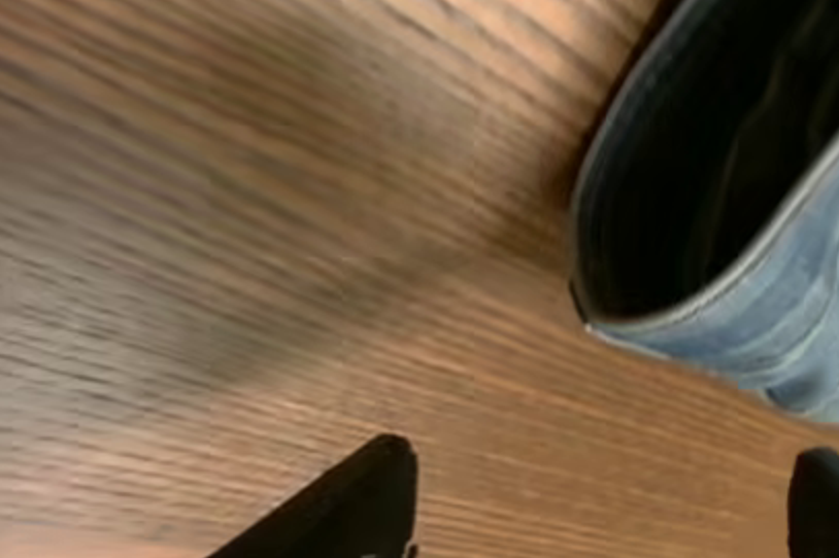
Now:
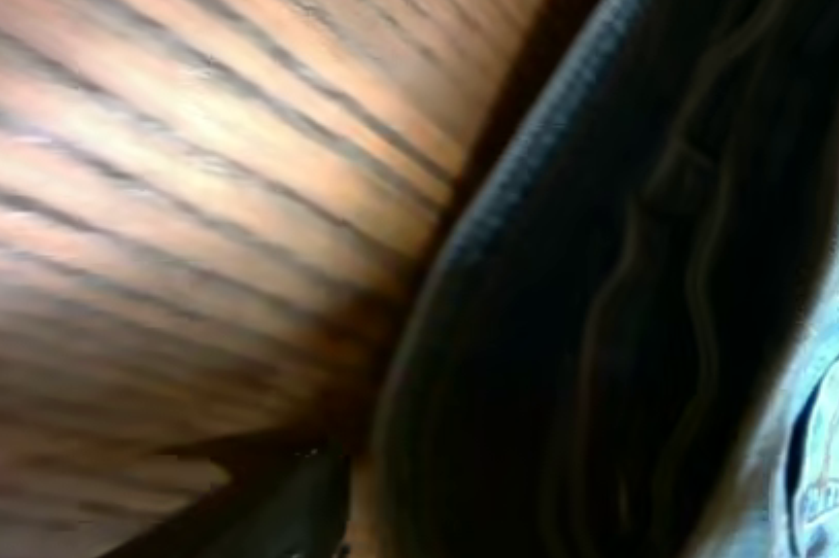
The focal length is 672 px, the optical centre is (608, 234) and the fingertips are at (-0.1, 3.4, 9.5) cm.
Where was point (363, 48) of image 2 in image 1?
out of view
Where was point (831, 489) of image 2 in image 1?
out of view
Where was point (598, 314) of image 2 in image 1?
[741, 137]
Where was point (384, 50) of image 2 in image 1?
out of view
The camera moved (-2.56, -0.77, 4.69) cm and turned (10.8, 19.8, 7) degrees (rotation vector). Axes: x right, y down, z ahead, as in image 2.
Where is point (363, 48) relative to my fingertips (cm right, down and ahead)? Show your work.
Same point in image 1: out of view, so can't triangulate
Estimated depth ≈ 9.0 cm
Right of the camera = (x − centre x) × depth ÷ focal length = (363 − 608) × 9.0 ÷ 672 = -3.3 cm
Down from the camera = (y − centre y) × depth ÷ focal length = (48 − 234) × 9.0 ÷ 672 = -2.5 cm
From the fingertips = (right, down, depth) − fingertips = (-3.3, -2.5, 9.0) − (-0.1, 3.4, 9.5) = (-3.2, -5.9, -0.5) cm
Between the fingers? no
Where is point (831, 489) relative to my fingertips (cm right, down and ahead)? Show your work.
Same point in image 1: out of view, so can't triangulate
Estimated depth ≈ 20.3 cm
Right of the camera = (x − centre x) × depth ÷ focal length = (831 − 608) × 20.3 ÷ 672 = 6.7 cm
Down from the camera = (y − centre y) × depth ÷ focal length = (489 − 234) × 20.3 ÷ 672 = 7.7 cm
From the fingertips = (right, down, depth) − fingertips = (6.7, 7.7, 20.3) − (-0.1, 3.4, 9.5) = (6.8, 4.3, 10.8) cm
Between the fingers? no
